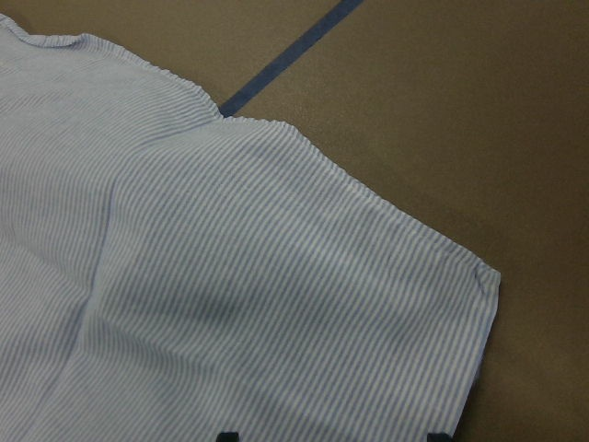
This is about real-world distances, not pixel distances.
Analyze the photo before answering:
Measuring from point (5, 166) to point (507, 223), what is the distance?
0.24m

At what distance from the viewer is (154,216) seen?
18.4 centimetres

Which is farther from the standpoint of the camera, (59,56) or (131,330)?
(59,56)

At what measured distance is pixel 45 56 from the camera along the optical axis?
0.911ft

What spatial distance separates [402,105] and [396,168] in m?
0.03

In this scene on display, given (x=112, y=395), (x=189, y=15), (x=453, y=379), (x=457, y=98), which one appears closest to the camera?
(x=453, y=379)

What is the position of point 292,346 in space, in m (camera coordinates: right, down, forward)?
(-0.001, 0.050, 0.169)

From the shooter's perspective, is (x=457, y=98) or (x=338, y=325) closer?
(x=338, y=325)

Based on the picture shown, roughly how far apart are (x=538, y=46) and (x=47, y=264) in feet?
0.86

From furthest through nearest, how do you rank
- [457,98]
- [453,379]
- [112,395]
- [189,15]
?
[189,15] → [457,98] → [112,395] → [453,379]

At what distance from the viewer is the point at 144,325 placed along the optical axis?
0.606 feet

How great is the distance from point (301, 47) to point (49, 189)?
14.9 centimetres

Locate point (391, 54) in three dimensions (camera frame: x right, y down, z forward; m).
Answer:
(0.049, -0.085, 0.219)

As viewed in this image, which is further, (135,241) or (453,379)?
(135,241)

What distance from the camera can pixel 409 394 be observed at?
0.529 feet

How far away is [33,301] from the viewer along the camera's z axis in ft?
0.68

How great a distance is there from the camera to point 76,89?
0.24 metres

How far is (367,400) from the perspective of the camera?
163mm

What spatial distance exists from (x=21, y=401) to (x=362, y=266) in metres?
0.17

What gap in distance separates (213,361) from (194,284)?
0.105 ft

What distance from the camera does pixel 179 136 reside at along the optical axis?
0.21m

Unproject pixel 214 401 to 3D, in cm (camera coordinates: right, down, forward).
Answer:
(-3.2, 7.3, 17.1)

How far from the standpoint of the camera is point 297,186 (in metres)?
0.19
